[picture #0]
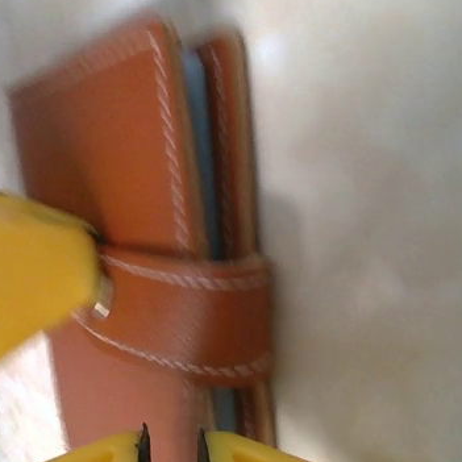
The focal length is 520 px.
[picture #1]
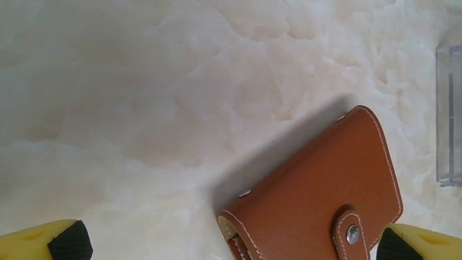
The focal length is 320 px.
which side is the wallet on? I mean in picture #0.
left
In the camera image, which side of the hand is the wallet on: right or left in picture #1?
right
